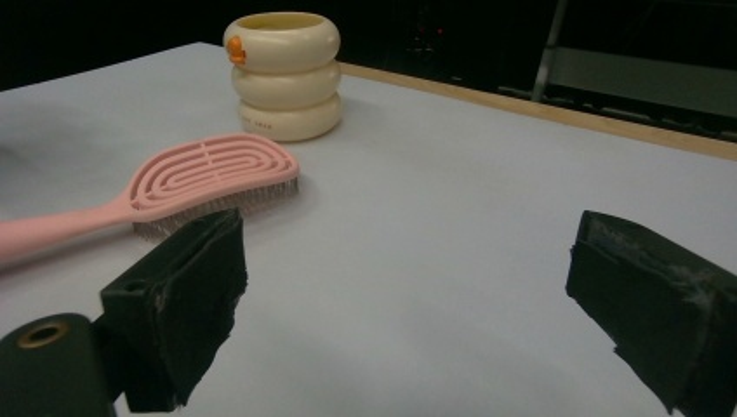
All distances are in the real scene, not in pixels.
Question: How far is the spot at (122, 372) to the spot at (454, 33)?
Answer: Approx. 2.06m

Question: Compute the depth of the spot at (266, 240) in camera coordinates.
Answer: Approx. 0.25m

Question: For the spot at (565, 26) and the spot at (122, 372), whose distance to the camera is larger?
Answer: The spot at (565, 26)

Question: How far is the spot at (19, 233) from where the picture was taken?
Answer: Approx. 0.21m

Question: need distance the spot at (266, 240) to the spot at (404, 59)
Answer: Approx. 1.63m

